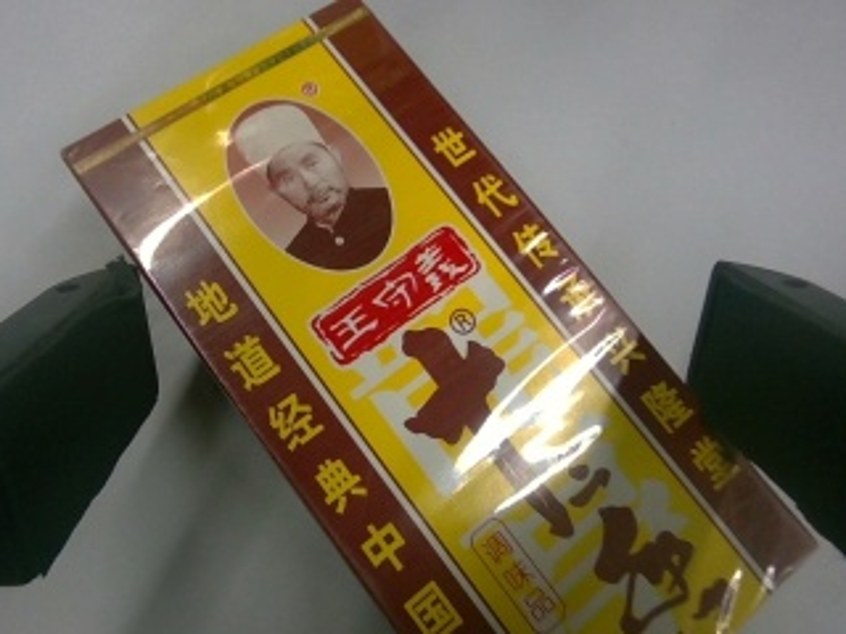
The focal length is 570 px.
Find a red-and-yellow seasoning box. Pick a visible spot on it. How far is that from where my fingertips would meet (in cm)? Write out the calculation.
Where the fingertips would meet: at (438, 350), depth: about 11.2 cm
Red-and-yellow seasoning box: at (469, 410), depth: about 8.6 cm
Ahead = object depth - fingertip depth = 8.6 - 11.2 = -2.6 cm
Right of the fingertips: about 0.2 cm
Down from the fingertips: about 0.8 cm
Distance = sqrt(ahead^2 + right^2 + down^2) = sqrt((-2.6)^2 + 0.2^2 + 0.8^2) = 2.7 cm
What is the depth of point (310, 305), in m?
0.087
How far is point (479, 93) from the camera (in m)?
0.130
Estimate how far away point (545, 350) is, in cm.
9.0
